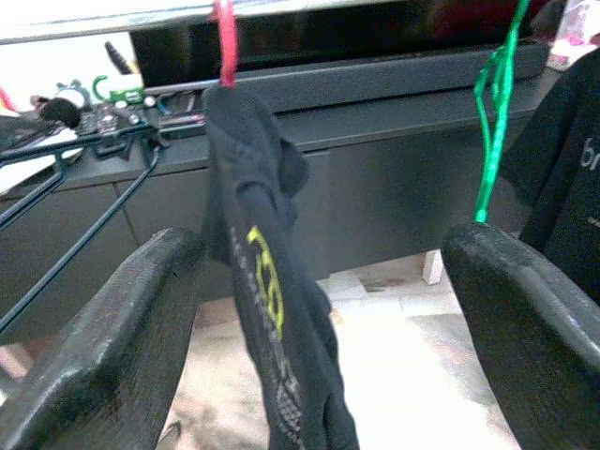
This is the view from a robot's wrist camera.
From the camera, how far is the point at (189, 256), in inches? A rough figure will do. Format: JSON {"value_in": 3}
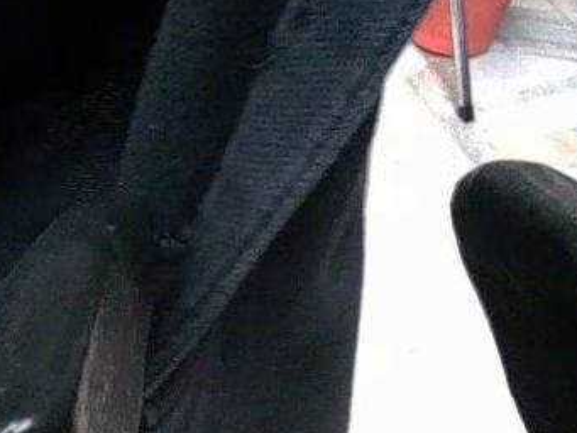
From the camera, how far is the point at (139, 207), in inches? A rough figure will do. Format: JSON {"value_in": 3}
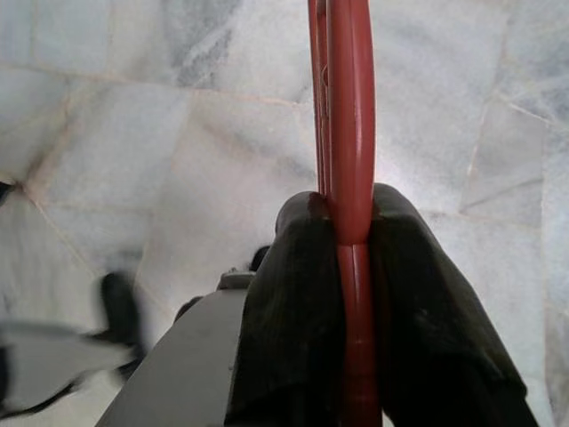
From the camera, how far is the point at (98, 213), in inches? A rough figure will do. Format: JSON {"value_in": 25}
